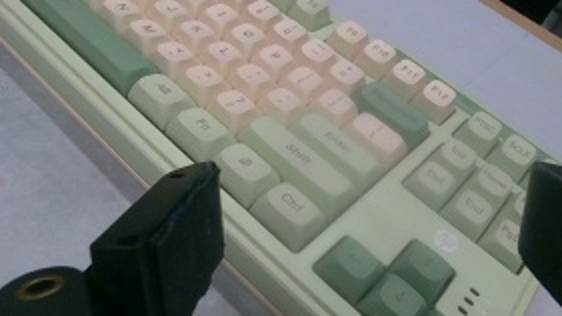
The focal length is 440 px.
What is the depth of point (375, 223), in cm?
16.5
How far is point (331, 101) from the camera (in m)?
0.194
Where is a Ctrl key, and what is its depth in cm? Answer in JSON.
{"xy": [287, 211], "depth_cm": 15.0}
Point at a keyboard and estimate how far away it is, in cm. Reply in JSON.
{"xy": [205, 61], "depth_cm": 19.4}
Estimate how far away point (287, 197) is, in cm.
15.4
